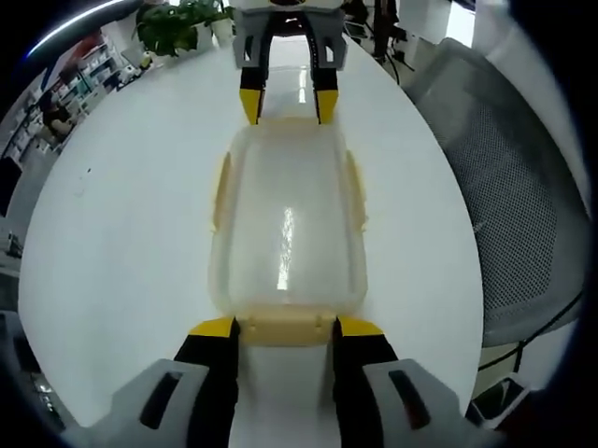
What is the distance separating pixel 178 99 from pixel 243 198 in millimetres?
309

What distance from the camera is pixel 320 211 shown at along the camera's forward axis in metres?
0.152

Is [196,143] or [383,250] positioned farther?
[196,143]

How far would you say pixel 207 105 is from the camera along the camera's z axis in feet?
0.801

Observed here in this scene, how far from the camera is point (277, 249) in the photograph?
140 millimetres

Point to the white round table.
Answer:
(121, 215)

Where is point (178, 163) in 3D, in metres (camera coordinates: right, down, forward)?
(-0.136, -0.073, 0.195)

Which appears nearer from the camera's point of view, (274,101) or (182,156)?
(182,156)

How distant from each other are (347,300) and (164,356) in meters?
0.160

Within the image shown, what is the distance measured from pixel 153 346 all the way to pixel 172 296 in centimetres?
5.6

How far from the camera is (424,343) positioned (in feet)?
0.365

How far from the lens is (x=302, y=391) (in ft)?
0.345

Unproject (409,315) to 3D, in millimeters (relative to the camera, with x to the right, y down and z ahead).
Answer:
(88, 69, 123)

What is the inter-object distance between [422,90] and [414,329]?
37.9cm

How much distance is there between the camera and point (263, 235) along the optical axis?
0.475 feet

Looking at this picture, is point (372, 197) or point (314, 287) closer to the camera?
point (314, 287)

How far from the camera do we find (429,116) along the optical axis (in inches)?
9.73

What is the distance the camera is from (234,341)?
8.4 cm
